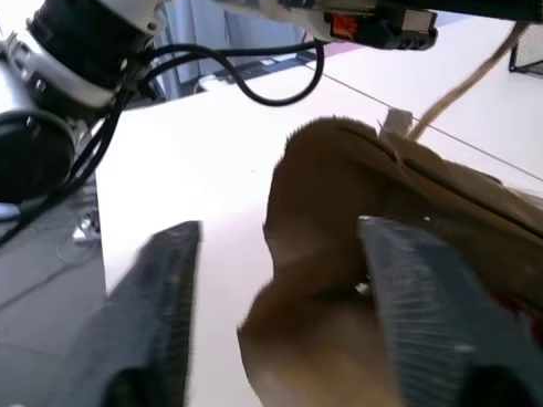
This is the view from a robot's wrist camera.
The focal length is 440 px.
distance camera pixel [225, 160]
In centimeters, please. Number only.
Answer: 50.8
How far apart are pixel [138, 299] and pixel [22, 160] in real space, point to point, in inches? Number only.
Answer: 8.1
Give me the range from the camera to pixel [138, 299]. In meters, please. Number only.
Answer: 0.067
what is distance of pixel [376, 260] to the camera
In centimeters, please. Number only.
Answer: 9.3
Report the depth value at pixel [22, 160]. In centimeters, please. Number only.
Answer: 23.0
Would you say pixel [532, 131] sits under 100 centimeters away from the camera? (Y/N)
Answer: Y
